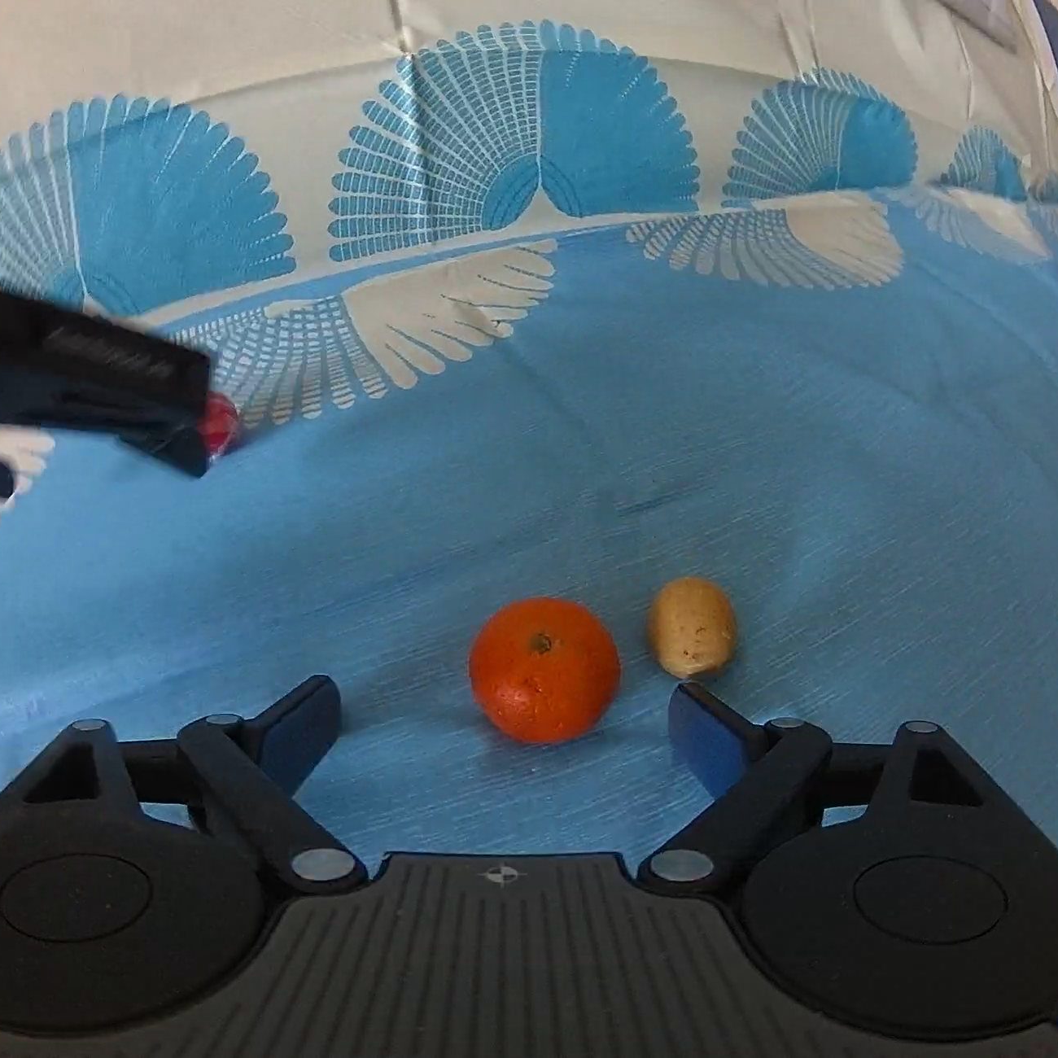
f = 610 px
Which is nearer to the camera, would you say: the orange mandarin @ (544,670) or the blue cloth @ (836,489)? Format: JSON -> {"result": "orange mandarin"}
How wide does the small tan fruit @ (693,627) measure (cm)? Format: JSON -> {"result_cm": 2.4}
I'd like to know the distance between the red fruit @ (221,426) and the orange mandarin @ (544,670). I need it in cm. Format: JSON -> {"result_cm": 17.5}
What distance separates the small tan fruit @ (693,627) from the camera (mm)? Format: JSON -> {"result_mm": 150}
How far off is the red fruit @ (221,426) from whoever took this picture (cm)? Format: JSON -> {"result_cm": 23.1}
